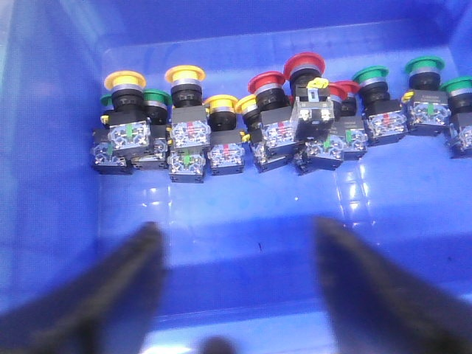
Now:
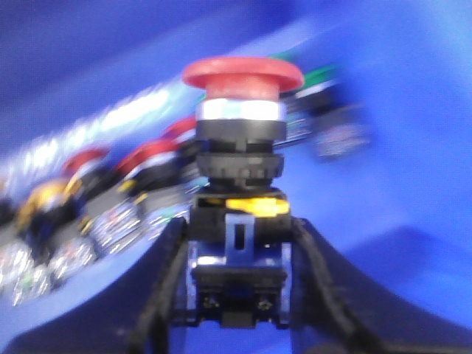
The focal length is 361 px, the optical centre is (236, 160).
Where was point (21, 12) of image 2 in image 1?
out of view
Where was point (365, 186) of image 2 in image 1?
out of view
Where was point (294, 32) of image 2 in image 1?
[445, 51]
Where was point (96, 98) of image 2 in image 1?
[267, 51]
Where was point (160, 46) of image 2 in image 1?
[330, 29]
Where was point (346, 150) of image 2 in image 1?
out of view
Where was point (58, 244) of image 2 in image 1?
[217, 142]
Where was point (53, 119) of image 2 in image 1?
[229, 57]
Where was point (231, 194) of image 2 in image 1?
moved
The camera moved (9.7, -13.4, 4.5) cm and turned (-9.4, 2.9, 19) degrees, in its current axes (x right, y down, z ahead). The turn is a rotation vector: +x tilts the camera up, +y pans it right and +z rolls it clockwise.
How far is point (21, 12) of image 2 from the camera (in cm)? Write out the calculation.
Same point in image 1: out of view, so can't triangulate
Estimated depth ≈ 25.5 cm
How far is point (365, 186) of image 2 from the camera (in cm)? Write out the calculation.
Same point in image 1: out of view, so can't triangulate
Estimated depth ≈ 32.2 cm
